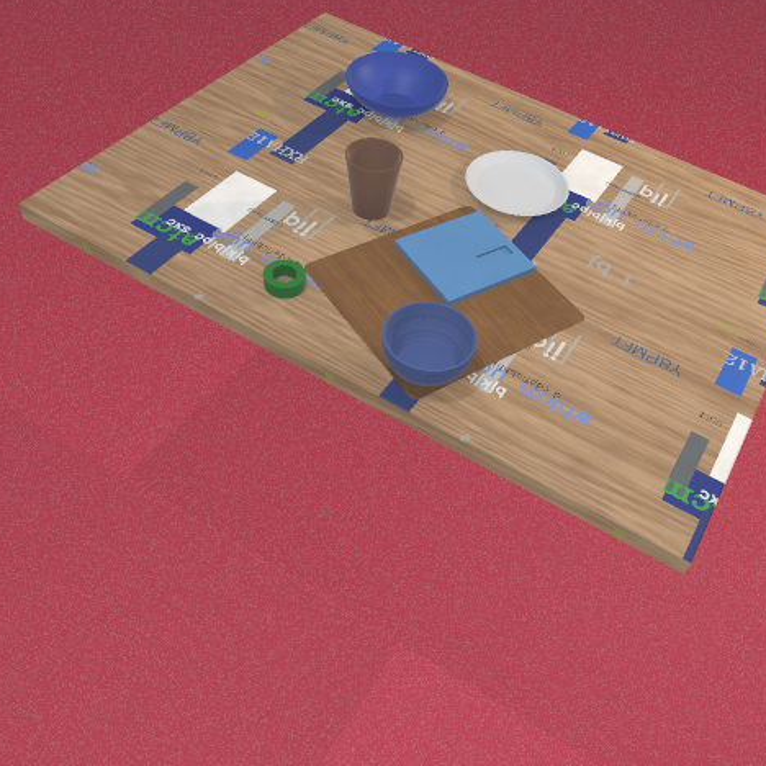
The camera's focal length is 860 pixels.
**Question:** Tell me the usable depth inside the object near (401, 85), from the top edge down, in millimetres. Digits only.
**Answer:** 49

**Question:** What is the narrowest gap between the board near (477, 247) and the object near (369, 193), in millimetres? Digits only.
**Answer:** 54

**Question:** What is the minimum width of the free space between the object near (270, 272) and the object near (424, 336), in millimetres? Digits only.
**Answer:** 142

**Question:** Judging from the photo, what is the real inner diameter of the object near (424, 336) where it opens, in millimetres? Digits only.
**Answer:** 108

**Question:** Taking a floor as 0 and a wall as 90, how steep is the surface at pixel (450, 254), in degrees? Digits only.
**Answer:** 0

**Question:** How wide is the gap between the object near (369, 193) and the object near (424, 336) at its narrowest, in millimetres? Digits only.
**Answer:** 213

